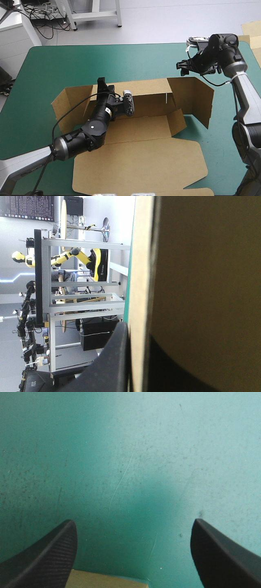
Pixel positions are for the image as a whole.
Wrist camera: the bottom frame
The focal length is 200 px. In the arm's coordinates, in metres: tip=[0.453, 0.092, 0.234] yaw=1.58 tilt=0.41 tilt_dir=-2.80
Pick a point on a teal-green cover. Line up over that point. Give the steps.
Teal-green cover: pixel (130, 465)
Going straight down, the gripper lands at: (146, 507)
Offset right in the image: about -0.022 m
Offset up in the image: about 0.056 m
Image right, in the arm's axes = (cos(yaw), sin(yaw)) = (cos(1.58), sin(1.58)) = (-0.009, 1.000)
Image up, in the arm's axes = (-sin(yaw), cos(yaw)) = (-1.000, -0.009)
Move = offset right * image right + offset up * image up = -0.022 * (-0.009, 1.000) + 0.056 * (-1.000, -0.009) = (-0.056, -0.023) m
New position = tip + move = (0.453, 0.092) + (-0.056, -0.023) = (0.397, 0.069) m
Length of the move = sqrt((-0.056)^2 + (-0.023)^2) = 0.061 m
Lined up before the move (within 0.02 m)? 0.061 >= 0.02, so no
